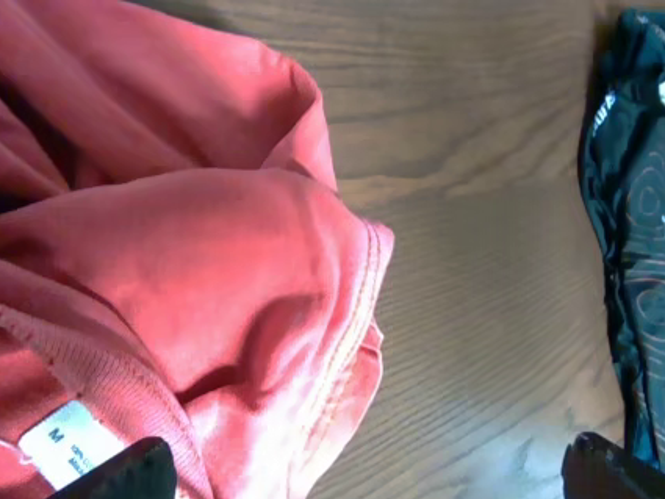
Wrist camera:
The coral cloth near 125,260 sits 8.4 cm from the gripper's fingertips.
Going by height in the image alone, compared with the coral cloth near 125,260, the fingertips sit lower.
